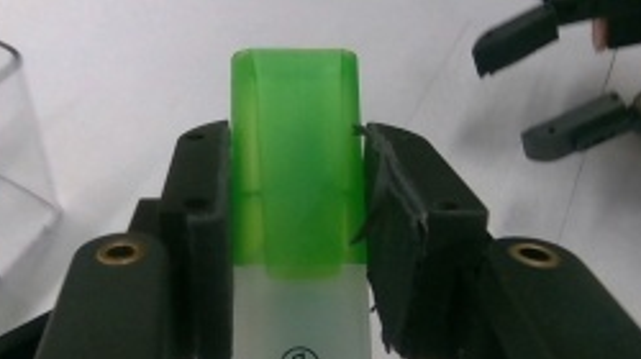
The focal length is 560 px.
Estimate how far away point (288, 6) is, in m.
0.356
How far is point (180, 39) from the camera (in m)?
0.324
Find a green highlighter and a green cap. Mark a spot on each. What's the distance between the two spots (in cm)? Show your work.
Green highlighter: at (301, 357), depth ≈ 9.1 cm
Green cap: at (298, 173), depth ≈ 9.0 cm
Offset across the image ≈ 3.0 cm
Depth offset = 9.1 − 9.0 = 0.1 cm
Straight-line distance = √(offset across the image² + depth offset²) = √(3.0² + 0.1²) = 3.0 cm
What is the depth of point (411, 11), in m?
0.372
